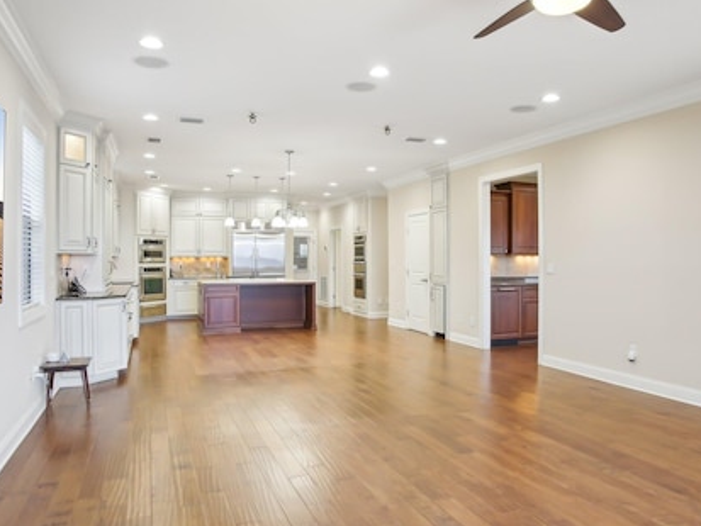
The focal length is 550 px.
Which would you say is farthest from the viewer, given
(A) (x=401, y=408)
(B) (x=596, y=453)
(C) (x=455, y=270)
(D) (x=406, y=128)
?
(C) (x=455, y=270)

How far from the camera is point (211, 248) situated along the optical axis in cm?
1246

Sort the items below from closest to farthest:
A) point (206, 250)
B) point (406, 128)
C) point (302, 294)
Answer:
point (406, 128) < point (302, 294) < point (206, 250)

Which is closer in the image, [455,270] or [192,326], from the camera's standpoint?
[455,270]

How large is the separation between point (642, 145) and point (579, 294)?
174cm

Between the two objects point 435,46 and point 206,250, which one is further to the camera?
point 206,250

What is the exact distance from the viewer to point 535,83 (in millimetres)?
4795

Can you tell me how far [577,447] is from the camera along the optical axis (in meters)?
3.71

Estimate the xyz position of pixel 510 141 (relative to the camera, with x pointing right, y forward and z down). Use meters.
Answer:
(2.09, 7.06, -1.58)

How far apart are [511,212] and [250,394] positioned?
4.94 m

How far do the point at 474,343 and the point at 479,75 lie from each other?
4.44m

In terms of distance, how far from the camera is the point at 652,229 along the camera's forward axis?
205 inches

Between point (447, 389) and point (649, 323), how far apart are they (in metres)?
2.08

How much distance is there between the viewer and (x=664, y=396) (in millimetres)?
5024

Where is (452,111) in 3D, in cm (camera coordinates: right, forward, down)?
(107, 567, -158)

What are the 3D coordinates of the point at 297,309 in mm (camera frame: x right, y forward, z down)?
(-976, 10290, 879)

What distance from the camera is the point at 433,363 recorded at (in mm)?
6716

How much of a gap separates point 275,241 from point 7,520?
10.3 meters

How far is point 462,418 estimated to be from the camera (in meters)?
4.40

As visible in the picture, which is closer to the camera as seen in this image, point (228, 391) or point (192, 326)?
point (228, 391)

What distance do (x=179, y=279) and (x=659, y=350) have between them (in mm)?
9743

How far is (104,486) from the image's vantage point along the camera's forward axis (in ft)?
10.3

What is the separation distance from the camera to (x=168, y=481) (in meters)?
3.20
